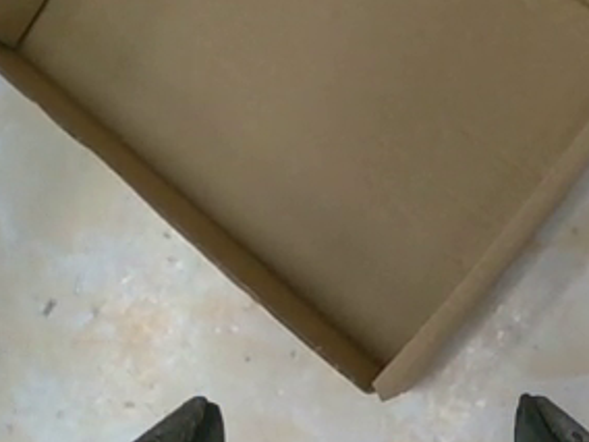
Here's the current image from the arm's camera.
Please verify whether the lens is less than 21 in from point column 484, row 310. Yep.
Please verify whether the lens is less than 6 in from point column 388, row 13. Nope.
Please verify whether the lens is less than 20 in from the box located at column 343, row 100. Yep.
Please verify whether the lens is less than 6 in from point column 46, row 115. Nope.
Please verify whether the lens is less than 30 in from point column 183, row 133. Yep.
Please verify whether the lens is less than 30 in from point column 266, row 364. Yep.
